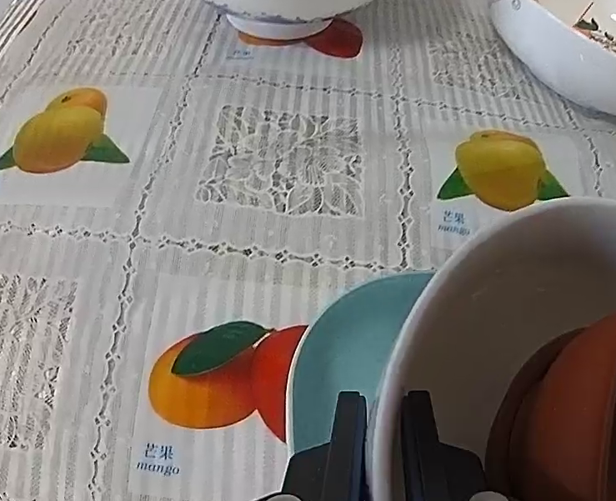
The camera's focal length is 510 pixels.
Between the surface at column 600, row 418 and the surface at column 398, row 260, how much farther out is the latter (millimeters)? ~159mm
How far is the surface at column 368, row 457 from me, looking through this camera (millimeters)? ~88mm
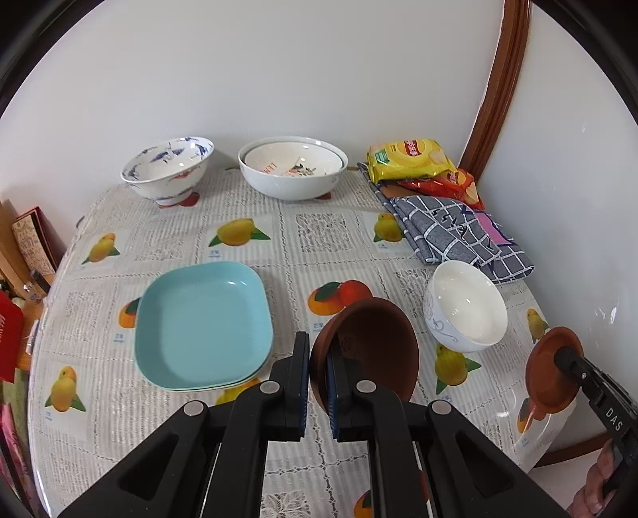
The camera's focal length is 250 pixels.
Between the surface at column 366, row 403 and the surface at column 349, row 207, how much farther out is the latter (millimeters)? ~350mm
How far is the surface at column 279, row 92 from me, looking through this camera (millimeters)? ~385mm
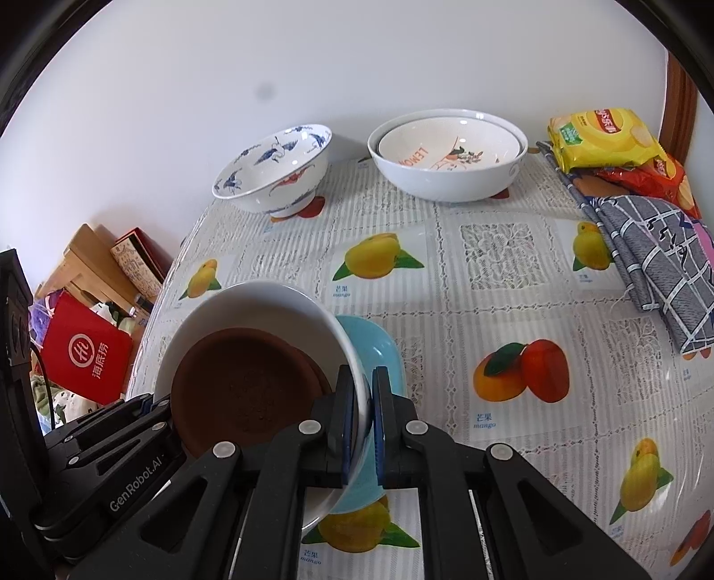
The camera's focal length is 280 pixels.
Between the surface at column 259, row 344 and the surface at column 469, row 442, how much farther out is the latter (millimeters)? ~53mm
How far is the surface at column 215, row 316 from me, looking through this camera (millimeters)? ~138mm
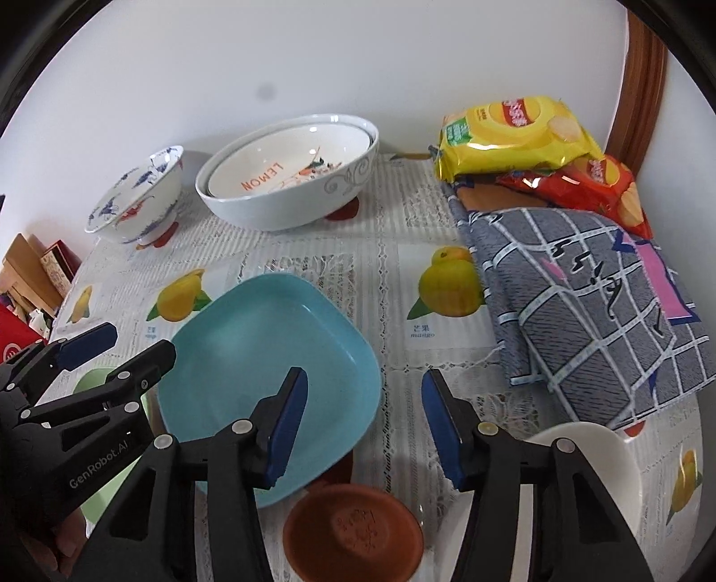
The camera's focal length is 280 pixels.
How far is the surface at column 213, row 172 from me, looking through this camera (millimeters)? ~250mm
